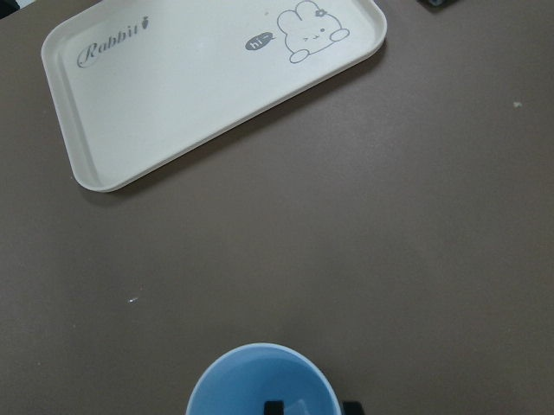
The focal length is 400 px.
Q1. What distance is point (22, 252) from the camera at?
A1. 350 mm, roughly.

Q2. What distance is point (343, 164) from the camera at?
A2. 319 mm, roughly.

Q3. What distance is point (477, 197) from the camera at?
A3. 289 mm, roughly.

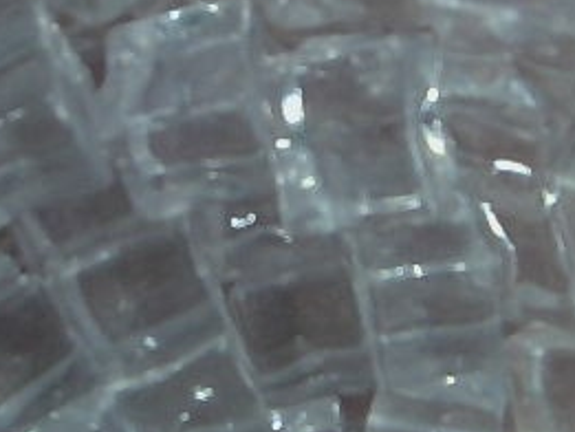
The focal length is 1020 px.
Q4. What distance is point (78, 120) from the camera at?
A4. 160 mm, roughly.

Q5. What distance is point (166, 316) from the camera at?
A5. 168 mm, roughly.

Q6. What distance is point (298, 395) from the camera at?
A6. 179 mm, roughly.

